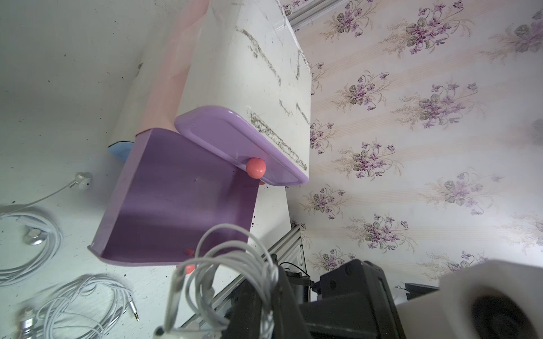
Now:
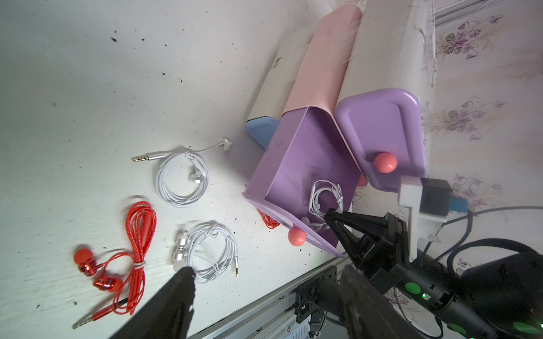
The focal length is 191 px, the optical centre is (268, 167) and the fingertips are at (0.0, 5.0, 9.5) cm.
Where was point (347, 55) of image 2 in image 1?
[188, 63]
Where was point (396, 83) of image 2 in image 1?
[214, 98]
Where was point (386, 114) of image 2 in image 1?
[221, 128]
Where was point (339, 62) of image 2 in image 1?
[182, 70]
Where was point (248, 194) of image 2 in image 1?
[92, 250]
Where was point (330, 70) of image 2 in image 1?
[174, 81]
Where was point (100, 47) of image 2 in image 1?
out of view
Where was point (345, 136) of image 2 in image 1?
[204, 147]
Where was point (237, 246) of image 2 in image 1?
[130, 289]
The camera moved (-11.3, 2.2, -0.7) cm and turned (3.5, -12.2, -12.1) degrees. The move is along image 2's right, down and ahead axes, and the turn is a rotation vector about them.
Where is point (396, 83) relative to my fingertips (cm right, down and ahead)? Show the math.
Match in image 1: (214, 98)
Lens distortion: small
Without the rotation = (214, 98) rotated by (-3.5, 12.2, 12.1) degrees = (270, 108)
Parallax in x = 270 − 396 = -126 px
Pixels from centre = 270 − 268 = 2 px
Depth = (focal length × move right − pixels from centre × move ahead) / parallax = (191 × (-11.3) − 2 × (-0.7)) / (-126) = (-2158.3 − (-1.4)) / (-126) = -2156.9 / (-126) = 17.1 cm
Right of the camera ≈ 11.6 cm
Down from the camera ≈ -7.1 cm
From the fingertips = (right, down, depth) − fingertips = (11.6, -7.1, 17.1) − (0.0, 5.0, 9.5) = (11.6, -12.1, 7.6) cm
Would the fingertips close on that exact spot? no
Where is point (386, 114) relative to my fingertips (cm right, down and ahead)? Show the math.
Match in image 1: (221, 128)
Lens distortion: small
Without the rotation = (221, 128) rotated by (-3.5, 12.2, 12.1) degrees = (270, 136)
Parallax in x = 270 − 386 = -116 px
Pixels from centre = 270 − 268 = 2 px
Depth = (focal length × move right − pixels from centre × move ahead) / parallax = (191 × (-11.3) − 2 × (-0.7)) / (-116) = (-2158.3 − (-1.4)) / (-116) = -2156.9 / (-116) = 18.6 cm
Right of the camera ≈ 11.5 cm
Down from the camera ≈ -4.8 cm
From the fingertips = (right, down, depth) − fingertips = (11.5, -4.8, 18.6) − (0.0, 5.0, 9.5) = (11.5, -9.8, 9.1) cm
Would the fingertips close on that exact spot? no
